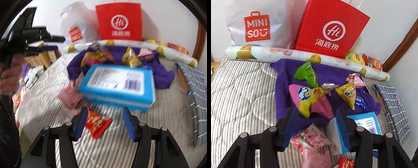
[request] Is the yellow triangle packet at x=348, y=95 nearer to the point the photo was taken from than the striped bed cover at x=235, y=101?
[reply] No.
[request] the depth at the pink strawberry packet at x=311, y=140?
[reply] Approx. 8.1 in.
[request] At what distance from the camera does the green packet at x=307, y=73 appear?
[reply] Approx. 11.8 in.
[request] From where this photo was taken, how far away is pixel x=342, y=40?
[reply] Approx. 14.2 in.
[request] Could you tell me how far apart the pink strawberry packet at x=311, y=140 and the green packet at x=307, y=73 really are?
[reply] Approx. 7.4 in.
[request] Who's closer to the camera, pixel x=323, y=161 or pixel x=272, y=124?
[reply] Pixel x=323, y=161.
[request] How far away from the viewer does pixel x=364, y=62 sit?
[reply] Approx. 21.9 in.
